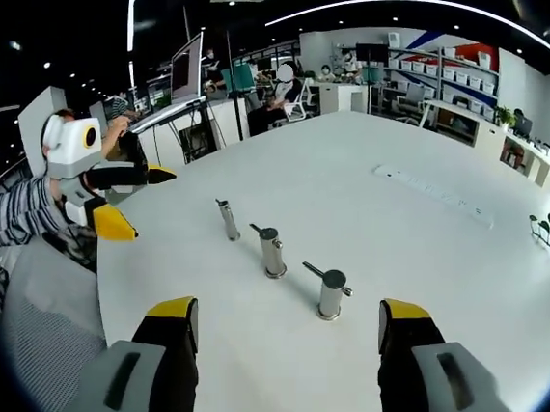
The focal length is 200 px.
Pixel <387, 169> has a depth from the camera of 41.4 cm.
Measured from the camera, pixel <132, 306> sits behind pixel <259, 368> by 5.7 cm.
The direct distance between pixel <289, 84> and pixel <134, 283> works out to 257.9 cm.
Between pixel <389, 152> and pixel <319, 97>, the greater distance from the camera belongs to pixel <319, 97>.
As the crow flies, pixel <389, 152> to pixel <259, 368> is 56.3 cm.
Looking through the camera, pixel <134, 283> is about 23.6 cm away.
Seen from the camera, pixel <289, 84> lies at a depth of 220.3 cm.
The real-world distance between pixel <387, 169> and pixel <132, 306> is approximately 54.7 cm.
